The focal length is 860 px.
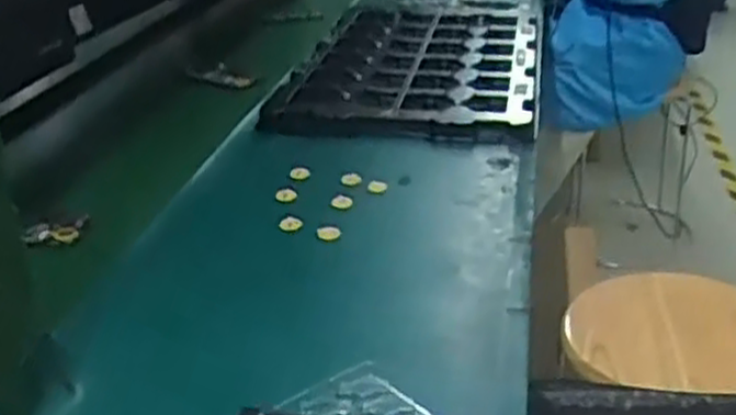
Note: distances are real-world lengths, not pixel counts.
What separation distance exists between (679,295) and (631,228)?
1.105 meters

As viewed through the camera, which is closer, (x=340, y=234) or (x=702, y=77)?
(x=340, y=234)

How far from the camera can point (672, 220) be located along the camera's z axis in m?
2.510

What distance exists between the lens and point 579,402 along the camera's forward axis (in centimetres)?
79.1

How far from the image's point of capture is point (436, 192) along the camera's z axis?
87.7 cm

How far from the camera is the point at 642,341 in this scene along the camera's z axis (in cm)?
122.0

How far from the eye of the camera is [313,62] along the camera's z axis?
1264 millimetres

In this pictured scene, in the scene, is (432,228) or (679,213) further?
(679,213)

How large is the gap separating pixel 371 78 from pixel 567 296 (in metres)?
0.988

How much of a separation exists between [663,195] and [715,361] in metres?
1.245

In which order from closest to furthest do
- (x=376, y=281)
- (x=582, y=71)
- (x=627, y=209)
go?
(x=376, y=281) → (x=582, y=71) → (x=627, y=209)

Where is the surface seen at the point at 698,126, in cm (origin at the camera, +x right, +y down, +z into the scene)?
(95.5, -23.3, 247.9)

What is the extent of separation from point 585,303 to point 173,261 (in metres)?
0.606

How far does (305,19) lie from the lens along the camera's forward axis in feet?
4.926

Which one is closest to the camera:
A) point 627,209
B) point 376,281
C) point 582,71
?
point 376,281

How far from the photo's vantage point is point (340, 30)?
127.6 centimetres

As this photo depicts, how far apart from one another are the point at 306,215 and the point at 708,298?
683 millimetres

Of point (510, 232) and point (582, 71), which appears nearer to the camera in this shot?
point (510, 232)

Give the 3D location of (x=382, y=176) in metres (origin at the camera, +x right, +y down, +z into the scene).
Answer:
(0.015, -0.033, 0.901)

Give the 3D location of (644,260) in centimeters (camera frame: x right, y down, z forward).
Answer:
(75.4, 14.5, 234.0)

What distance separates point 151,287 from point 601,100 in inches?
58.64

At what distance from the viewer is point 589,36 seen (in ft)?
6.862

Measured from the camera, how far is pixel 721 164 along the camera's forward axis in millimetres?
2624
